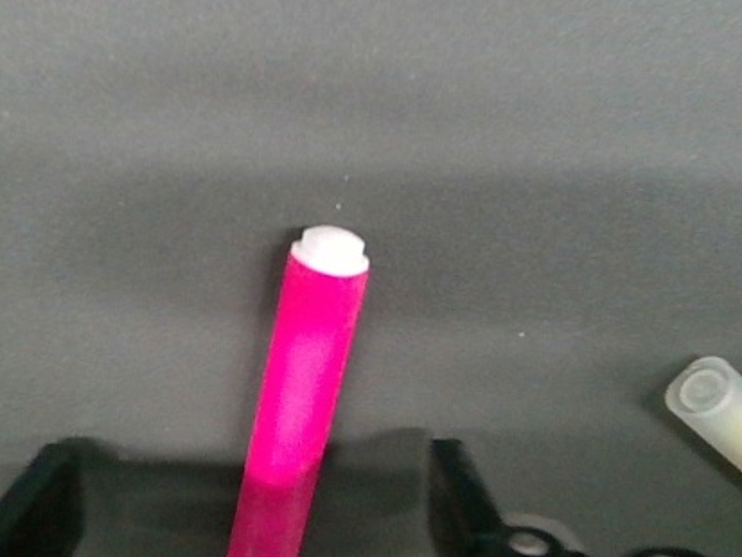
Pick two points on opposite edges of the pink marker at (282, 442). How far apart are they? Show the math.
Actual span ~ 1.5 cm
Opposite edges: (252, 436), (322, 452)
Span in pixels = sqrt((322 - 252)**2 + (452 - 436)**2) = 72 px
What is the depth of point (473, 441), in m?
0.150
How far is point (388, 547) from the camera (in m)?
0.157
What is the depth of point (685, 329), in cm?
14.4
